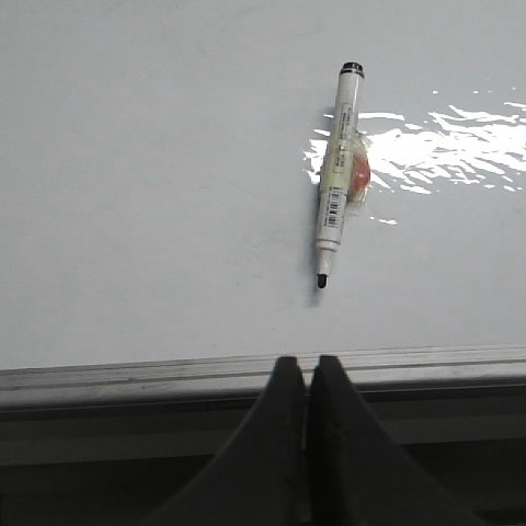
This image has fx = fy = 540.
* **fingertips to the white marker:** Right: 2.0 cm, then up: 0.0 cm, then forward: 20.6 cm.
